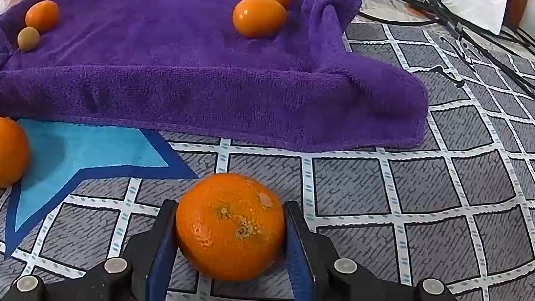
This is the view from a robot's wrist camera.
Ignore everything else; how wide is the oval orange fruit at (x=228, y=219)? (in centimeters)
The breadth of the oval orange fruit at (x=228, y=219) is about 3.7 centimetres.
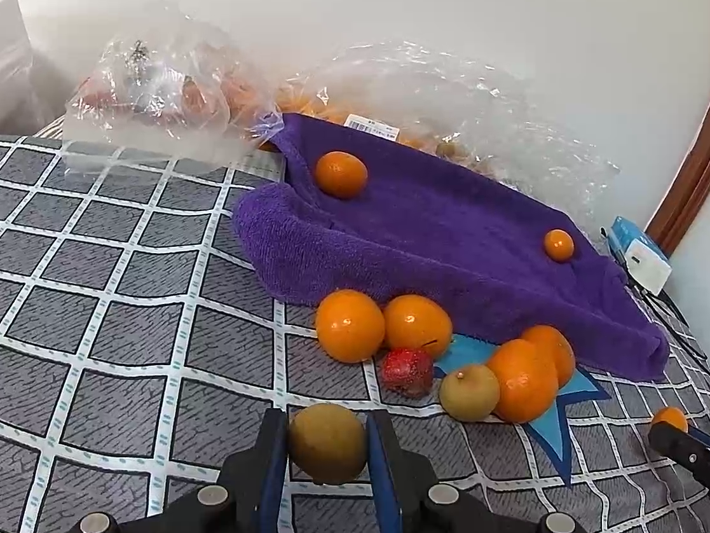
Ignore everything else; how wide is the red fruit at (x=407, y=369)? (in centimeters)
The breadth of the red fruit at (x=407, y=369) is about 2.3 centimetres.
